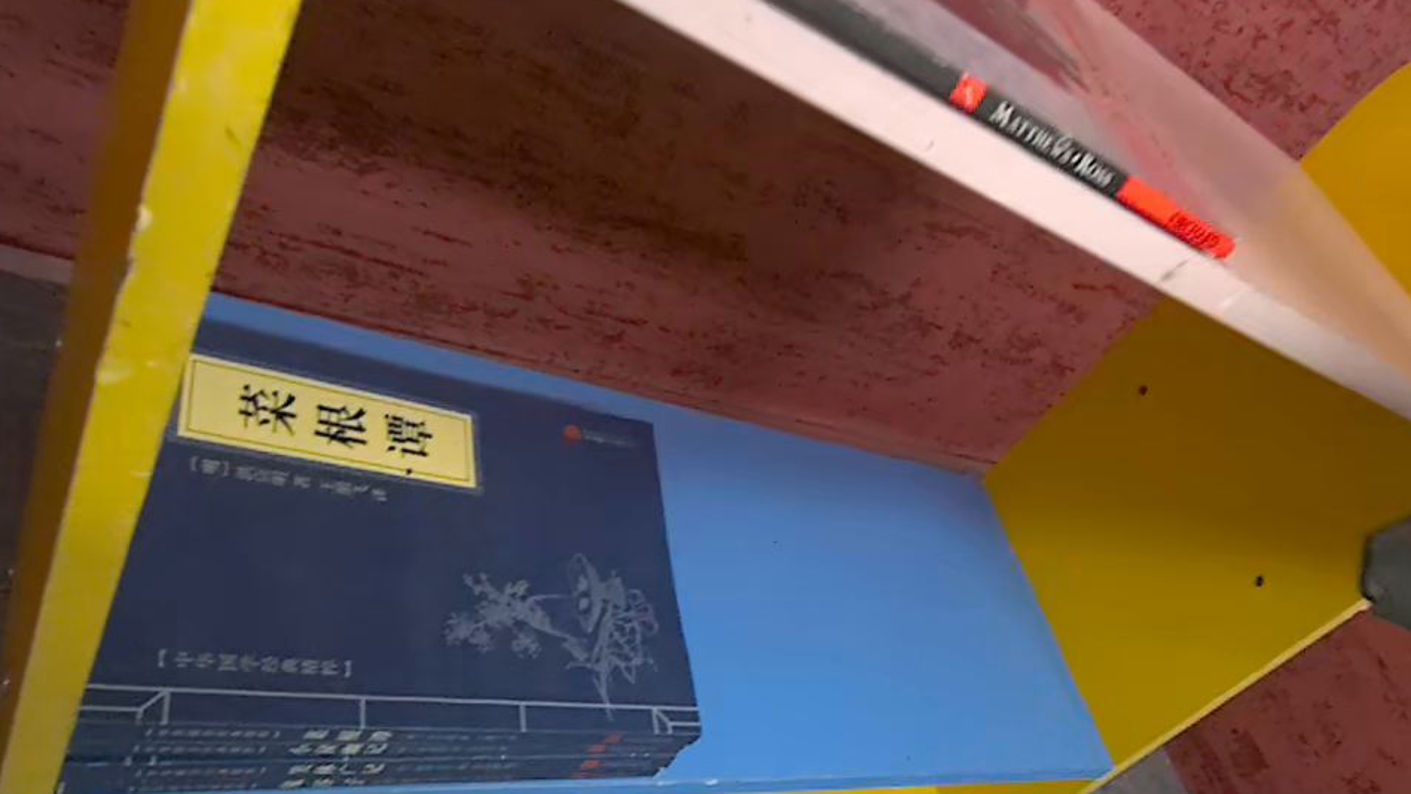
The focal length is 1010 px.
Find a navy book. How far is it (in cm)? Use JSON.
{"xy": [402, 564], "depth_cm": 32.8}
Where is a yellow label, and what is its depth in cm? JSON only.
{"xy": [263, 409], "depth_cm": 32.6}
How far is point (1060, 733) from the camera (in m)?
0.565
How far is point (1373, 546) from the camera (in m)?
0.241
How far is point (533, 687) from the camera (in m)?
0.334
